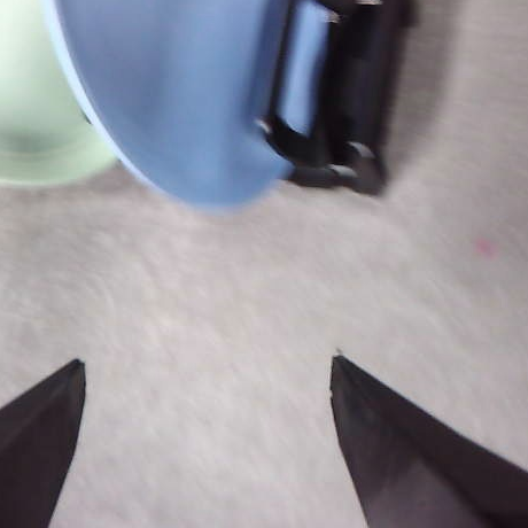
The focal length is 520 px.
The along-axis distance from the fingertips to the blue plate at [168, 80] works out to 15.1 centimetres.
To bring the jaws onto the blue plate at [168, 80] vertically in the wrist view, the gripper should travel 5.9 centimetres up.
With respect to the fingers, the blue plate at [168, 80] is located on the left.
